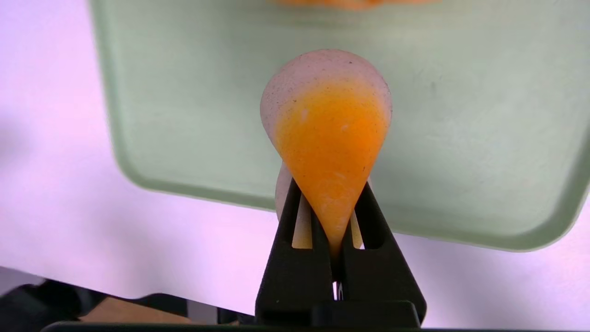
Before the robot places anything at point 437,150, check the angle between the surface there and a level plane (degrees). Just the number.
1

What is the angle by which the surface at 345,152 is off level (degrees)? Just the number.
27

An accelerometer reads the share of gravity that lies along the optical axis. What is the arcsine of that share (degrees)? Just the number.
66

